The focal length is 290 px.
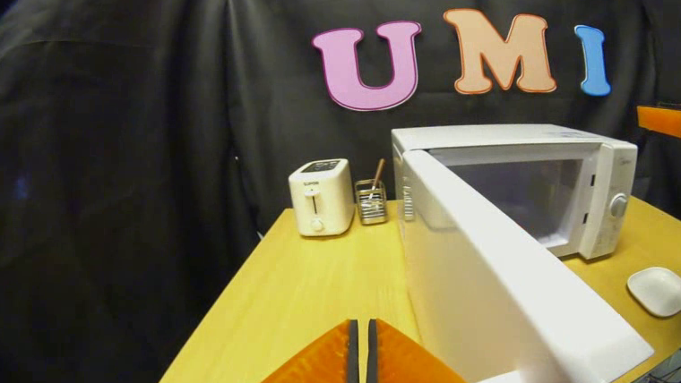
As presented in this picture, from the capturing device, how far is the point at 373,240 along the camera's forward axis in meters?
0.598

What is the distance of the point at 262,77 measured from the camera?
77.7cm

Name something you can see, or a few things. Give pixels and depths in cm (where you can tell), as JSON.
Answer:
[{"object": "small white dish", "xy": [660, 290]}, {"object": "table", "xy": [300, 299], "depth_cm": 42.6}, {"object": "microwave oven", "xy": [578, 182], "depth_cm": 35.3}]

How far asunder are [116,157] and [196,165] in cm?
26.0

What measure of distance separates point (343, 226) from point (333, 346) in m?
0.532

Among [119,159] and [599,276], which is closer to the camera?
[599,276]

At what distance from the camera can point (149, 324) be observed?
1.561ft

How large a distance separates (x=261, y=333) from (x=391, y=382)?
1.108 feet

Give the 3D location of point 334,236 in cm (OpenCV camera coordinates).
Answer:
(-1.4, 11.5, 63.3)

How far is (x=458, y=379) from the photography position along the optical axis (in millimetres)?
77

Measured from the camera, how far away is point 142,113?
513mm

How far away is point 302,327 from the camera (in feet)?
1.185

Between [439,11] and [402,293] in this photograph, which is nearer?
[402,293]

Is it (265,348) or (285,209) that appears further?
(285,209)

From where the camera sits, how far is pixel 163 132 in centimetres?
58.2

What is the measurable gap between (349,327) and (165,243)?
618 mm

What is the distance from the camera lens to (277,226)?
718 millimetres

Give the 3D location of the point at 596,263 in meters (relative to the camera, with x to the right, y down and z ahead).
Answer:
(0.453, 0.144, 0.341)
